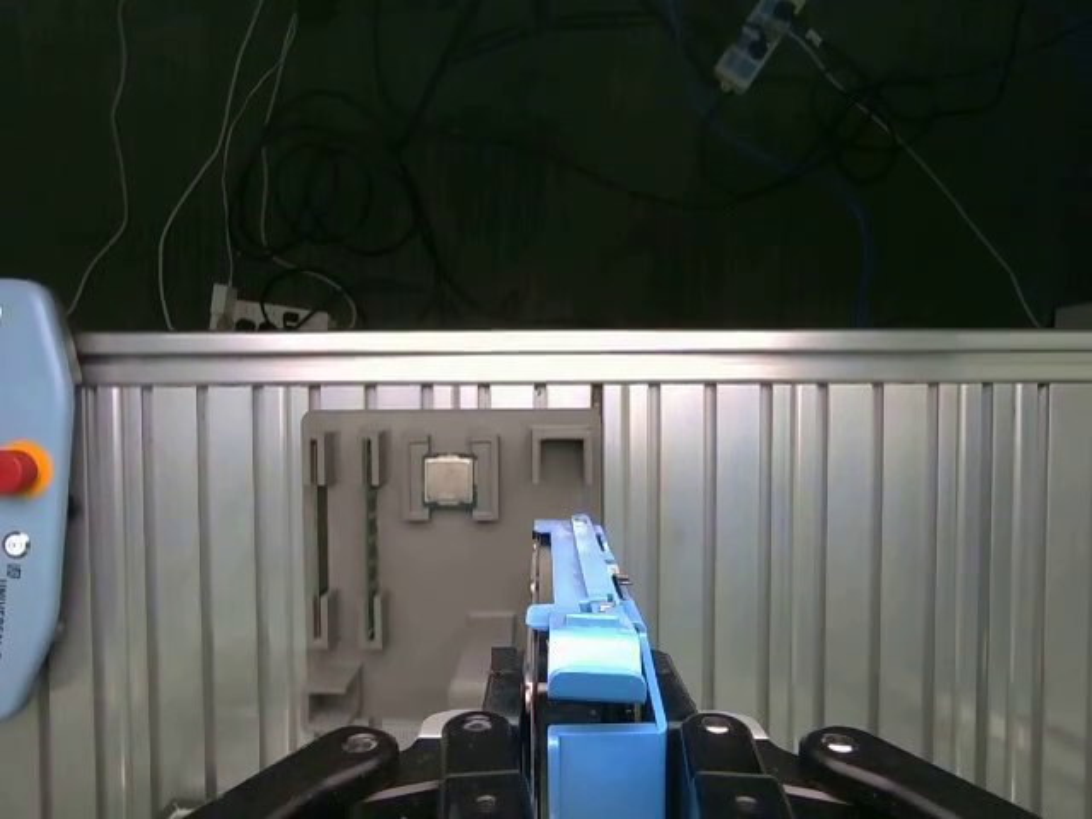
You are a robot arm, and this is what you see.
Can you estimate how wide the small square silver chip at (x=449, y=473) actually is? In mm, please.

33 mm

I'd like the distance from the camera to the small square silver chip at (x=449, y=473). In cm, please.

45.6 cm

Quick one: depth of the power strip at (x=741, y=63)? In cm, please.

129.5 cm

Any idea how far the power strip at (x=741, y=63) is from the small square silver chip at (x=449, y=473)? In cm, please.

119.3 cm

